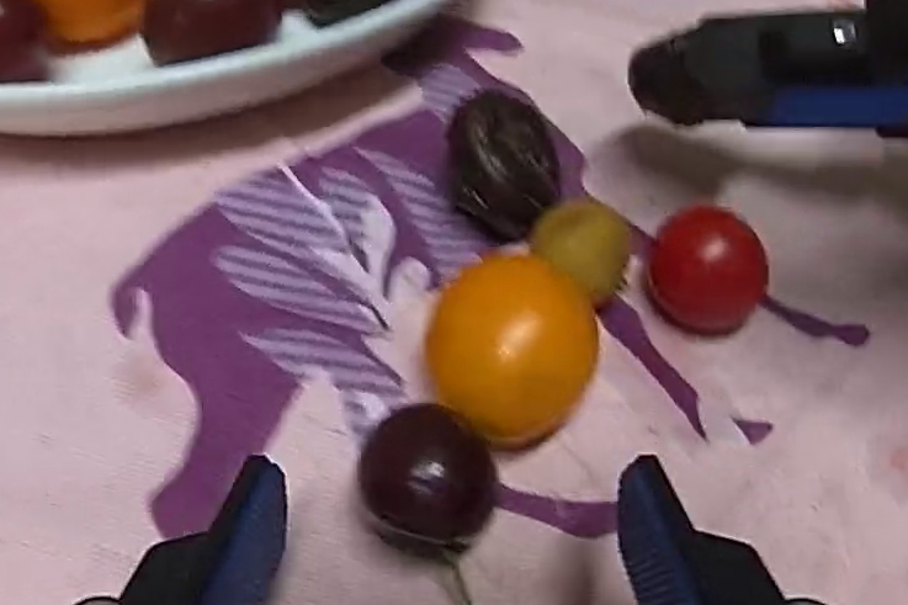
i need the depth for the dark cherry
Use m.
0.122 m
Please check if the dark cherry's width goes beyond 0.05 m.
no
